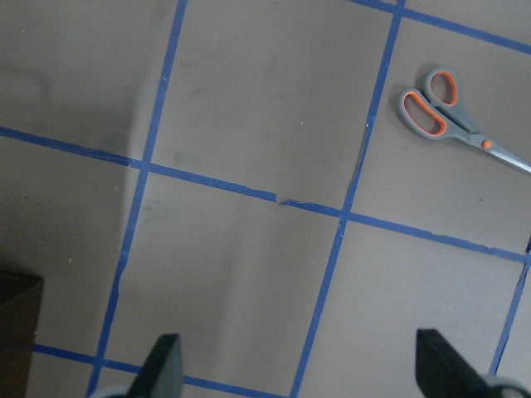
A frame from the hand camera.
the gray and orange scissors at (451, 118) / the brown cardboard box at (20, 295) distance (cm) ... 51
